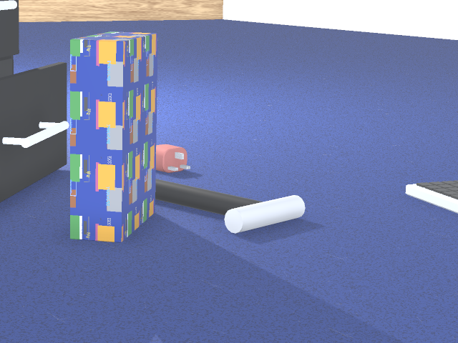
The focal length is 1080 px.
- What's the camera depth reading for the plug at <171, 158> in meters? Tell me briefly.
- Maybe 1.51 metres.
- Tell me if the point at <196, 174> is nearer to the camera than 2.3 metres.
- Yes
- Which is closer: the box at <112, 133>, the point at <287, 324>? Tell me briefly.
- The point at <287, 324>.
